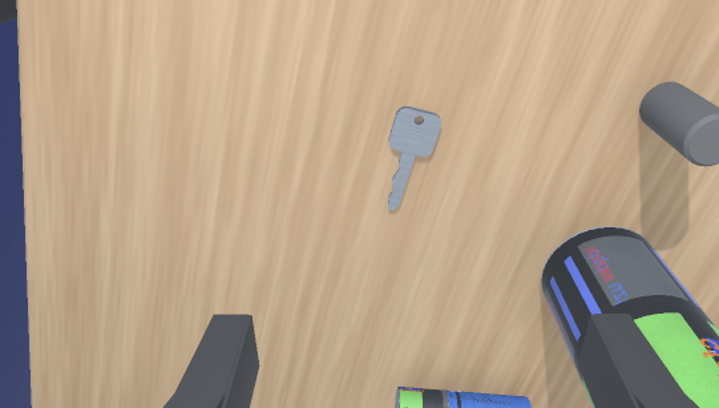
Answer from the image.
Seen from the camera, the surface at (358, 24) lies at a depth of 20.9 cm.
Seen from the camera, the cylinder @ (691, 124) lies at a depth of 18.8 cm.
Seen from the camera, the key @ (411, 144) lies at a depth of 23.0 cm.
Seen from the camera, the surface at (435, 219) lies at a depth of 25.1 cm.
